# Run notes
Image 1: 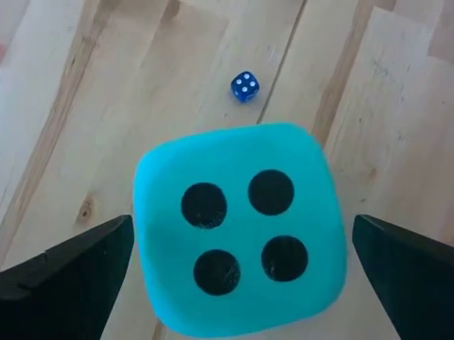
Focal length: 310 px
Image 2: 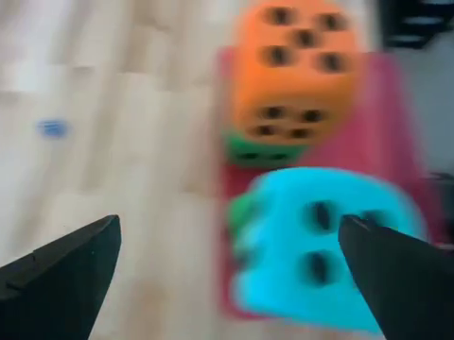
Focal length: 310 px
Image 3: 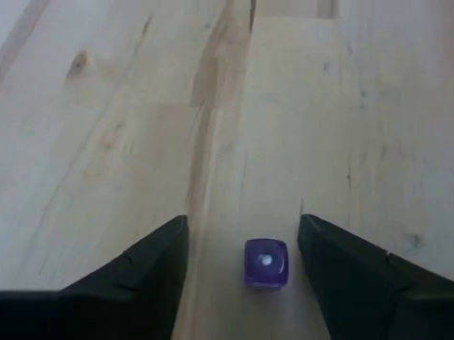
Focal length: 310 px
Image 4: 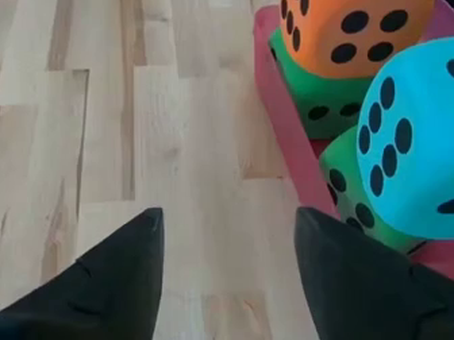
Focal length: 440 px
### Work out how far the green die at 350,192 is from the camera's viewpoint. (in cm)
28.6 centimetres.

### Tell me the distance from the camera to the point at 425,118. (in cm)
20.1 centimetres.

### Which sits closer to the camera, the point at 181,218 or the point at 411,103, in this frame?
The point at 411,103.

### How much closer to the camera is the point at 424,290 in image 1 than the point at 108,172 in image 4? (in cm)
27.7 centimetres.

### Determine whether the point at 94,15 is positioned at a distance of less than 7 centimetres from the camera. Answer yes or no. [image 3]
No.

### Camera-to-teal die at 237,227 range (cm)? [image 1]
11.3 centimetres.

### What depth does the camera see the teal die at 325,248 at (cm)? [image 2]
15.2 centimetres.

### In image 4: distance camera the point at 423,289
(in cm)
6.9 centimetres.

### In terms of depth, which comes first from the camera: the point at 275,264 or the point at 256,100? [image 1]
The point at 275,264.

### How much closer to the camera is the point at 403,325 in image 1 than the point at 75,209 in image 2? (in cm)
21.2 centimetres.

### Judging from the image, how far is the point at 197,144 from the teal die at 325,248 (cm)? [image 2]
21.5 centimetres.

